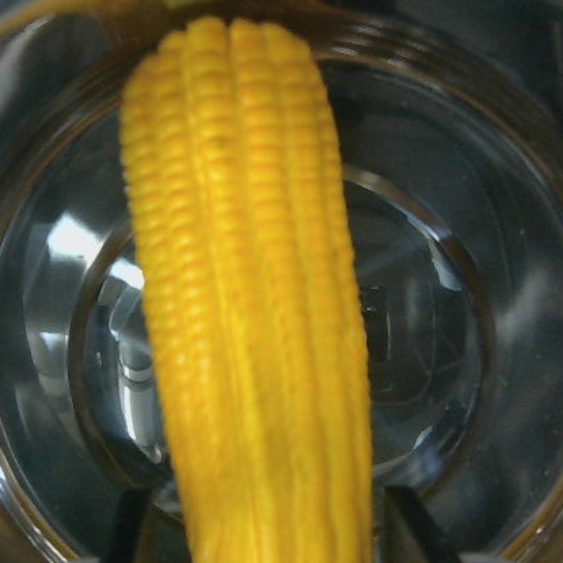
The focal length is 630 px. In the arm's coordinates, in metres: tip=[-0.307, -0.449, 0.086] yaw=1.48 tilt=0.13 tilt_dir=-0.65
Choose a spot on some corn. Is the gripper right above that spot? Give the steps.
Corn: pixel (229, 133)
Where the gripper would land: (265, 520)
Offset right in the image: about -0.009 m
Offset up in the image: about 0.097 m
Image right, in the arm's axes = (cos(yaw), sin(yaw)) = (cos(1.48), sin(1.48)) = (0.091, 0.996)
Image up, in the arm's axes = (-sin(yaw), cos(yaw)) = (-0.996, 0.091)
Move = offset right * image right + offset up * image up = -0.009 * (0.091, 0.996) + 0.097 * (-0.996, 0.091) = (-0.097, 0.000) m
Goal = tip + move = (-0.307, -0.449) + (-0.097, 0.000) = (-0.404, -0.449) m
Length of the move = sqrt((-0.097)^2 + 0.000^2) = 0.097 m
Lined up (within 0.02 m)? 0.097 >= 0.02, so no
